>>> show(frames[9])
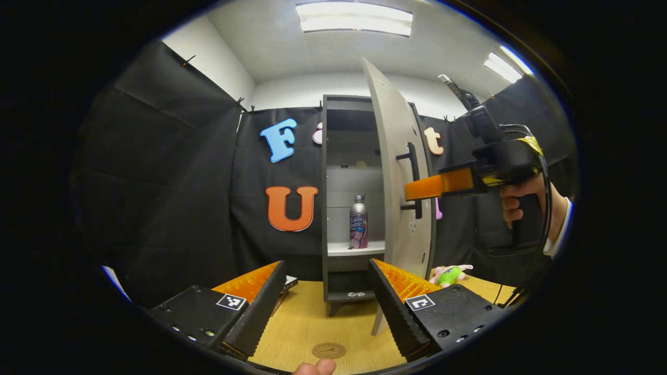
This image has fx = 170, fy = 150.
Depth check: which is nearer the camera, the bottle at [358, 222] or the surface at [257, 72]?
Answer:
The bottle at [358, 222].
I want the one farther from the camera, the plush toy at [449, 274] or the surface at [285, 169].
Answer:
The surface at [285, 169].
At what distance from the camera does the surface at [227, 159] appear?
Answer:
Approximately 88.0cm.
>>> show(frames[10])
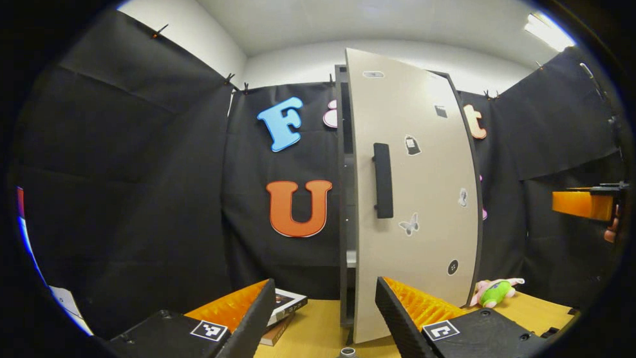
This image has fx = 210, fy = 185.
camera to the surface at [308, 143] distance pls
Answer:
Approximately 101.0cm.
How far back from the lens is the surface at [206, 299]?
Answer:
Approximately 66.4cm.
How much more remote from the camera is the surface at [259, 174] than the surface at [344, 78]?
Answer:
Approximately 43.8cm.
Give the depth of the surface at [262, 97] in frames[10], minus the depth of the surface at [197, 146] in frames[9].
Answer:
49.6cm.
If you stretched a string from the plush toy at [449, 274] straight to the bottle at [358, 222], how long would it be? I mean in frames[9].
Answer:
Approximately 55.0cm.
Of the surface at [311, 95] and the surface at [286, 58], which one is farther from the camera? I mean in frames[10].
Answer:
The surface at [286, 58].
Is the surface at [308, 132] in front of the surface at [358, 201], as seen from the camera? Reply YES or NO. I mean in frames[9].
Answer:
NO.
